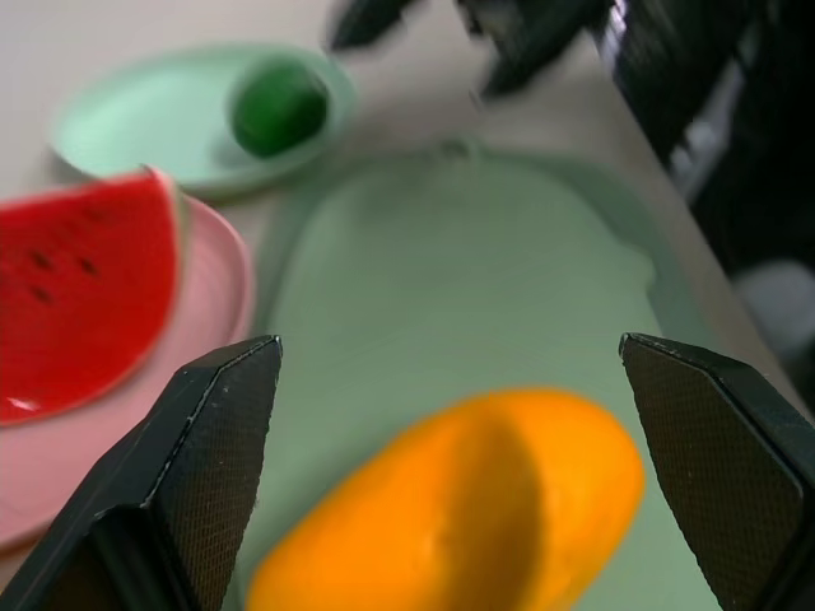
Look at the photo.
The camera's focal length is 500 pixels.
Question: would the lime be more than 4 inches across
A) No
B) Yes
Answer: A

Question: please estimate depth for the lime
A) 21.7 inches
B) 11.7 inches
Answer: B

